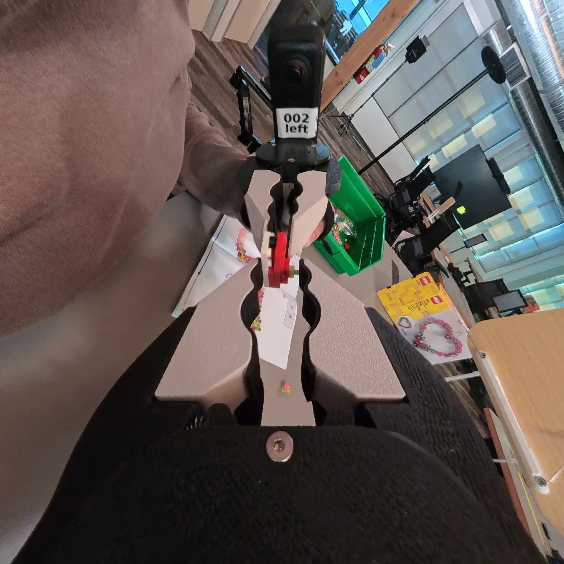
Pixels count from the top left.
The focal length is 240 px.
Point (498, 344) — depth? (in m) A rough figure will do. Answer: Around 0.47 m.
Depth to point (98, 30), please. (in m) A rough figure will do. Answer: Around 0.13 m.
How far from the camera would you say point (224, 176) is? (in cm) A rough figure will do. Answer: Around 30 cm.
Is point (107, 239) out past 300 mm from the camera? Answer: No.
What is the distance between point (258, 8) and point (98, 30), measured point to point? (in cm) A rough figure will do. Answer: Around 429 cm.
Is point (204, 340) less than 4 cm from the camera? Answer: No.
